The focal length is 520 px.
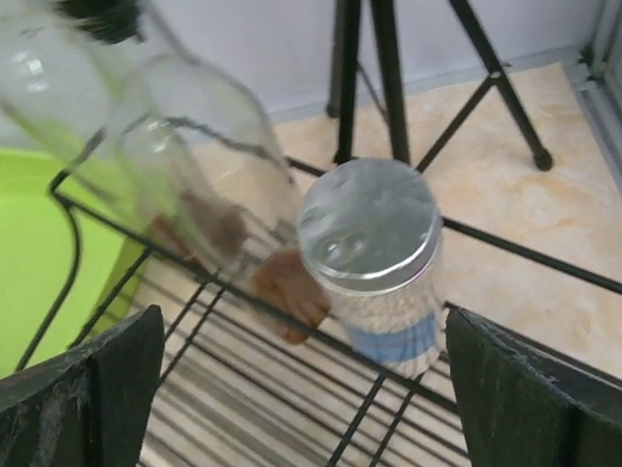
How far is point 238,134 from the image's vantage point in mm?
204

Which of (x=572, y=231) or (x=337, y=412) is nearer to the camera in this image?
(x=337, y=412)

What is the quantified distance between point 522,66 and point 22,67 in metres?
0.56

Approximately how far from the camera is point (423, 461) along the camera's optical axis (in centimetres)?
41.8

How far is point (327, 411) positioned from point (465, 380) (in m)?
0.35

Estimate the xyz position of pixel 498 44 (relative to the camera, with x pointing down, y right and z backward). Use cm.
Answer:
(-22.4, 22.3, -61.3)

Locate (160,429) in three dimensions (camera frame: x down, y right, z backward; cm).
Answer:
(18.6, -14.3, -48.6)

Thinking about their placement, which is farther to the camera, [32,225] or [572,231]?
[32,225]

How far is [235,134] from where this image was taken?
20.3cm

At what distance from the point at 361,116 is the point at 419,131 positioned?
0.246 ft

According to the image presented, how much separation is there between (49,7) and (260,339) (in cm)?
39.4

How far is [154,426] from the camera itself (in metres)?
0.49

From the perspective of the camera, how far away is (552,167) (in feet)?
1.73

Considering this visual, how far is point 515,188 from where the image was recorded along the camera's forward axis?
52.7 cm

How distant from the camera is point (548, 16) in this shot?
0.58 meters

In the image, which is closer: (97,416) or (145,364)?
(97,416)

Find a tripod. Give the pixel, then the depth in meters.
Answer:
(385, 53), 0.393 meters

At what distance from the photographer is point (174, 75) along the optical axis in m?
0.18
